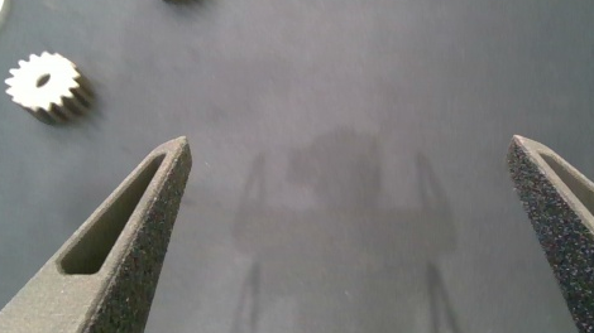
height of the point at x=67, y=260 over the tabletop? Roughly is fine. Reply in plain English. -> It's 0.17 m up.
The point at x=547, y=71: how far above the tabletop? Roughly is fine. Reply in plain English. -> It's 0.00 m up.
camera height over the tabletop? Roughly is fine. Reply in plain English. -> It's 0.25 m up.
